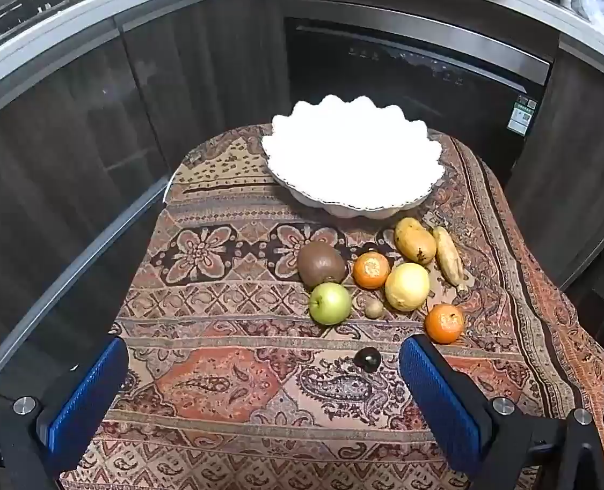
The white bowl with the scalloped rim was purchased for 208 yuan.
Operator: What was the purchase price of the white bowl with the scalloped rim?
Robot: 208 yuan
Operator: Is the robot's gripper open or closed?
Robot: Open
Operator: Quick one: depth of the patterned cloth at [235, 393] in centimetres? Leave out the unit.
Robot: 32.5
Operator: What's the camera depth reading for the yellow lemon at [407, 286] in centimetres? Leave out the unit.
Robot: 35.7
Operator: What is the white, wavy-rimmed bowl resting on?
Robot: A patterned tablecloth
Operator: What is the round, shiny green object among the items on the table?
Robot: A green apple
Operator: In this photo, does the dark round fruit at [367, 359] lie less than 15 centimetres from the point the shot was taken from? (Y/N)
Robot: N.
